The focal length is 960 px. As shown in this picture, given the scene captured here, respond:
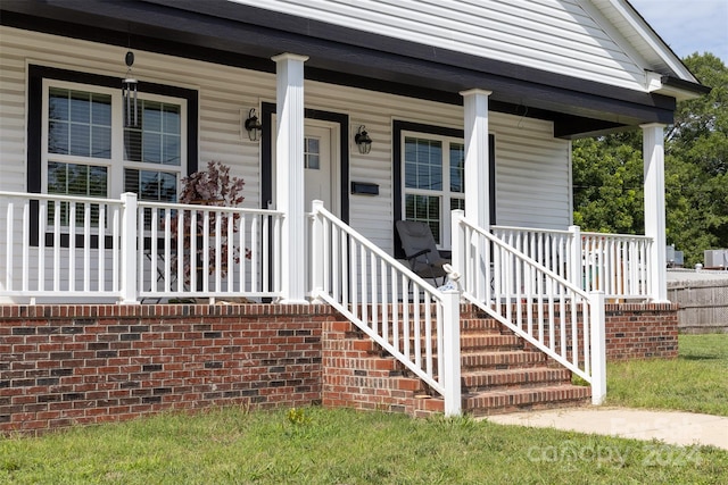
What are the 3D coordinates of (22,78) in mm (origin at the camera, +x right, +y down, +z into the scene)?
(-3358, -1609, 9422)

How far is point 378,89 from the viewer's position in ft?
38.1

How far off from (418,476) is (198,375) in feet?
10.4

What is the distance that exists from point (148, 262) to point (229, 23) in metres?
2.73

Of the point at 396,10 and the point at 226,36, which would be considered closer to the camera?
the point at 226,36

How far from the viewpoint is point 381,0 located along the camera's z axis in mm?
10211

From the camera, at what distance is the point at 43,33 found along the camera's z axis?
9.41 m

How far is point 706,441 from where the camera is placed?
6742mm

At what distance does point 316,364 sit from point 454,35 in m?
4.26

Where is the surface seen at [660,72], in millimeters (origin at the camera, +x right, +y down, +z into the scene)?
(4040, -2326, 13078)

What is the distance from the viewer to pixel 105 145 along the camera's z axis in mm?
9930

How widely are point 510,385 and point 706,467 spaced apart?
120 inches

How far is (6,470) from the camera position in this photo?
5.91 m

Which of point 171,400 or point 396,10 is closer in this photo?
point 171,400

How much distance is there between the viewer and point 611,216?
35094mm

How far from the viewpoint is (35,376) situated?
292 inches

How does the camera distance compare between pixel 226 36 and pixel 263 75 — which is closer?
pixel 226 36

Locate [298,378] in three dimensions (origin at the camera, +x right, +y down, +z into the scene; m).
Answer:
(-0.60, 1.26, 8.84)

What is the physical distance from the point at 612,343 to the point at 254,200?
4984 mm

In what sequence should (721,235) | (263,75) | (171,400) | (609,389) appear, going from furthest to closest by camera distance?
(721,235) > (263,75) > (609,389) > (171,400)

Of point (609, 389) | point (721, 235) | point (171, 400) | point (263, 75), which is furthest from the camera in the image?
point (721, 235)

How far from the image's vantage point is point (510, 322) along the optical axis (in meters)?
9.59

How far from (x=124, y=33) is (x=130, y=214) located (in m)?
2.15
